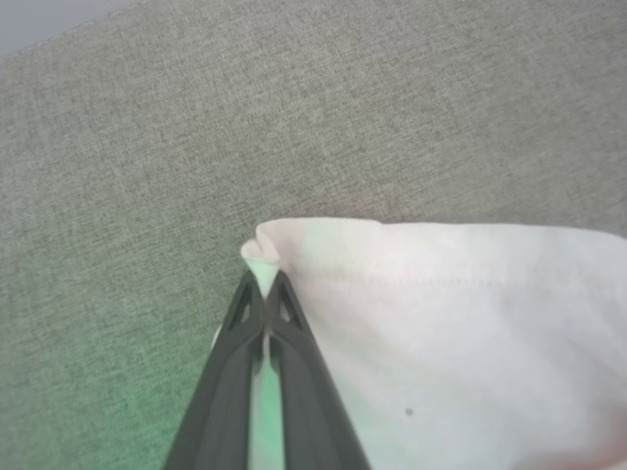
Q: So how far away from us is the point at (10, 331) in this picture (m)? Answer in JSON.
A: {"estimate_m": 0.107}
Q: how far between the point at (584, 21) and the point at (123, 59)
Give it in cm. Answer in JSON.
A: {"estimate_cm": 20.7}
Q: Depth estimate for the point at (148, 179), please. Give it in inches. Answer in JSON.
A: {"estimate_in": 4.7}
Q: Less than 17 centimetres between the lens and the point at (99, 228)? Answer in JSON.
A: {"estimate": true}
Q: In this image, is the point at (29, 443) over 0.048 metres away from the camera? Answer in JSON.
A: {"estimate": true}
